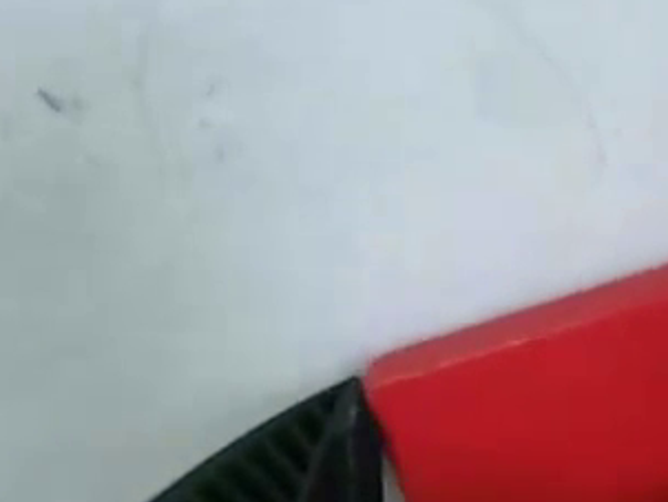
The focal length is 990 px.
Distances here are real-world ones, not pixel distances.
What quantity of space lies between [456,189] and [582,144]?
16 mm

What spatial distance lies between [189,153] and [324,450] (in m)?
0.041

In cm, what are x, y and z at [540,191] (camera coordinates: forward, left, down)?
(12.0, -2.5, -0.7)

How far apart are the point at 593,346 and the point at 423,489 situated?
0.030m

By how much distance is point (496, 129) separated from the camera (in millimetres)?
119

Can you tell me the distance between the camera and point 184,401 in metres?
0.138

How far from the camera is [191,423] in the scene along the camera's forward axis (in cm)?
13.9

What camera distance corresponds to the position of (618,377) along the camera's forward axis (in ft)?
0.396

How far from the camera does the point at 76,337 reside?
13.8 cm

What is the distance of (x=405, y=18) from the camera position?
0.383ft

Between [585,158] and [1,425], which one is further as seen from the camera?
[1,425]

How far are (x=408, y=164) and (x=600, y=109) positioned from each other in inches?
0.95

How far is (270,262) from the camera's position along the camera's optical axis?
0.129 m

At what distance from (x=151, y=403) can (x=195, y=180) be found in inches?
1.27

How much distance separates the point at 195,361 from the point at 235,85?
3.8cm

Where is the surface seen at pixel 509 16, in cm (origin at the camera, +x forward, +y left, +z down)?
(11.4, -2.0, -2.7)

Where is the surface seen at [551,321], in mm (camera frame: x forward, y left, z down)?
(122, -27, 9)

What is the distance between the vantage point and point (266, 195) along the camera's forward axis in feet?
0.416

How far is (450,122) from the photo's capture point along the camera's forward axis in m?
0.120

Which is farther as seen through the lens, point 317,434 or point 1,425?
point 1,425
